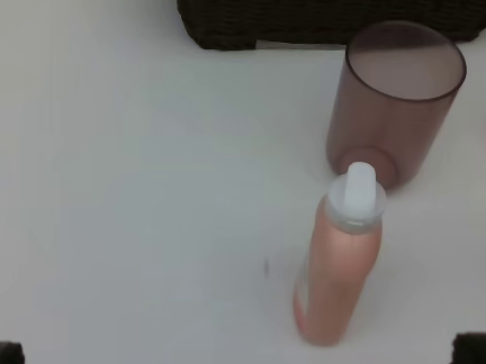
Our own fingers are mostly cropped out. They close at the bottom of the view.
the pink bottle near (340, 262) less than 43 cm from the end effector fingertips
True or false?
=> True
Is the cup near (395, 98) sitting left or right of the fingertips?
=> Right
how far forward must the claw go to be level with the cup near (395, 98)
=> 0.269 m
